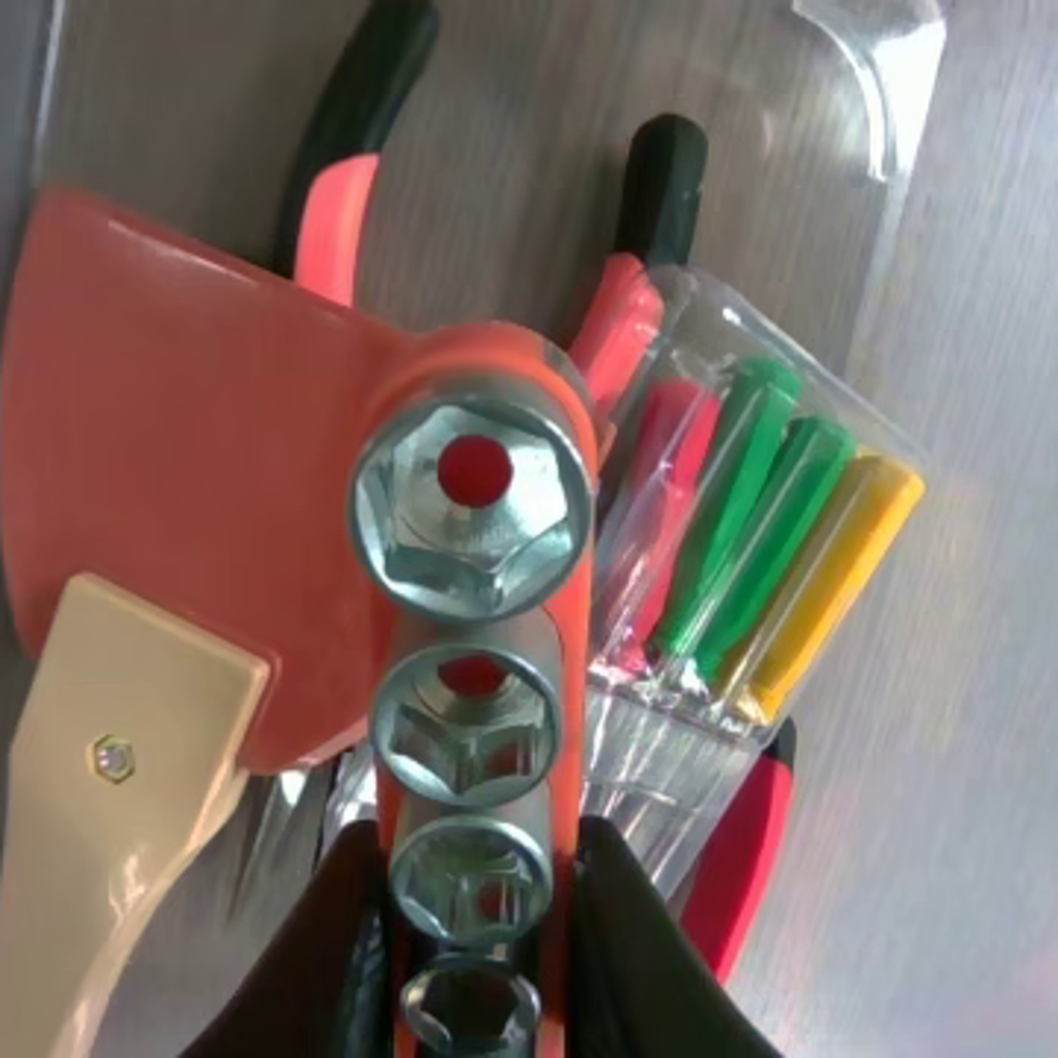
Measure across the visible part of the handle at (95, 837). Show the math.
True span ≈ 2.8 cm
Opposite edges: (10, 810), (183, 866)
Span in the image = √((183 - 10)² + (866 - 810)²) = 182 px
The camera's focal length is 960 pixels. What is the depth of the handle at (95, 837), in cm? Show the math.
Depth = focal length × true span / span in the image = 960 × 2.8 / 182 = 14.8 cm
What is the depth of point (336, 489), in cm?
14.3
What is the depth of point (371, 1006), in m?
0.075
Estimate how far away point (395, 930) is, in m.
0.080
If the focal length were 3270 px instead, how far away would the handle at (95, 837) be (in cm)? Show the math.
Depth = focal length × true span / span in the image = 3270 × 2.8 / 182 = 50.3 cm
